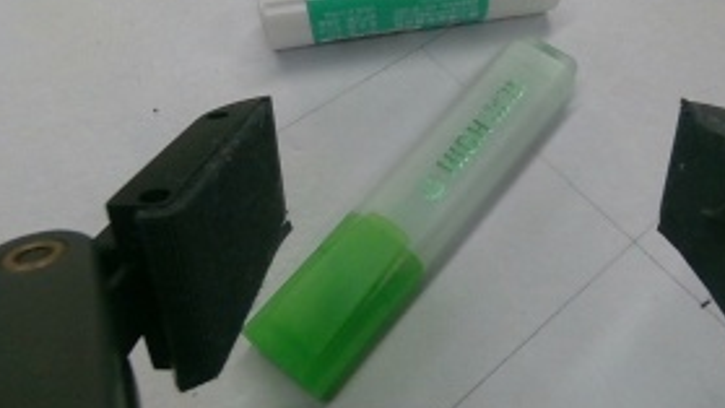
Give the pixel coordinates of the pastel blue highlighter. I don't see the pastel blue highlighter anywhere in the frame.
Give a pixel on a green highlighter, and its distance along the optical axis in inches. (x=417, y=209), 5.6 inches
